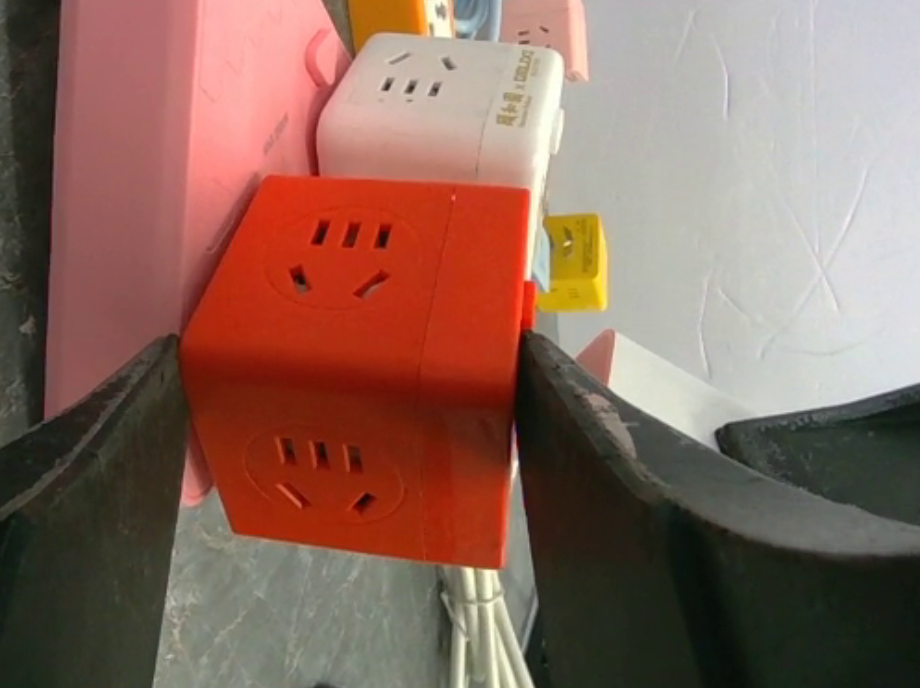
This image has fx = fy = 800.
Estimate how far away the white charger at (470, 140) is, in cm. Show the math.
Real size ≈ 5.8 cm
Edge pixels: (325, 109), (550, 157)
Size in pixels = √((550 - 325)² + (157 - 109)²) = 230 px
Depth = focal length · real size / size in pixels = 800 · 5.8 / 230 = 20.2 cm
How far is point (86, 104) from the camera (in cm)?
15.0
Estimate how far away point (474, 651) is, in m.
0.399
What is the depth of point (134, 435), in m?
0.108
